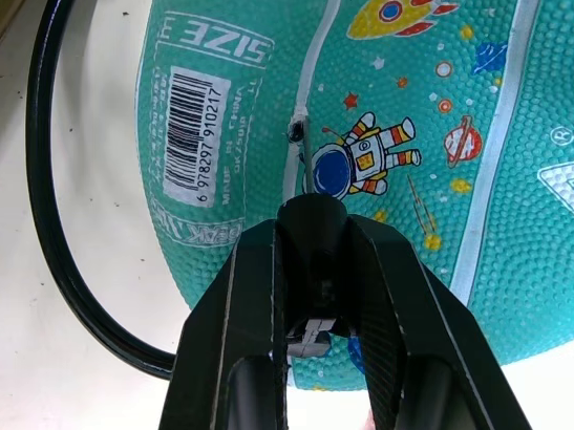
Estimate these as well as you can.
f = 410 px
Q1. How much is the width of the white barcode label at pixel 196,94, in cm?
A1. about 1.3 centimeters

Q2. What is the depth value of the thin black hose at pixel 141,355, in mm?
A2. about 116 millimeters

